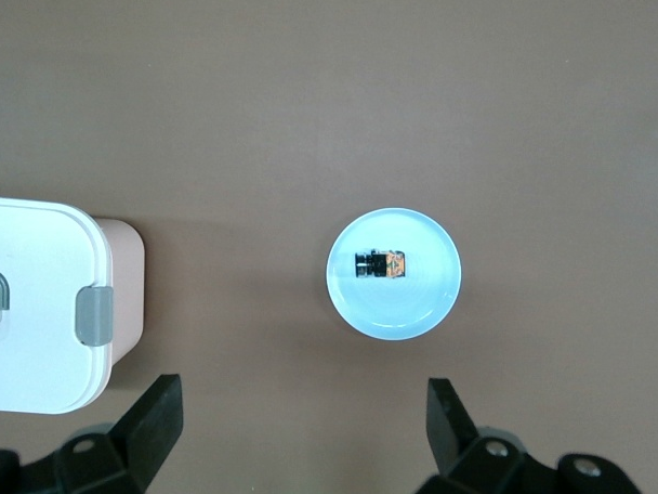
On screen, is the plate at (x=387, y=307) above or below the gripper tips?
above
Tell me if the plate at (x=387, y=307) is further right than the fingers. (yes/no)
yes
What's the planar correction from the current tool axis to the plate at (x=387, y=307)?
right: 8.9 cm, then down: 9.1 cm
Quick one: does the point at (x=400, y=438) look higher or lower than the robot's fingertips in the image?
lower
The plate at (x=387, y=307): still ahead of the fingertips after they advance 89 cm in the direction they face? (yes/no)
no
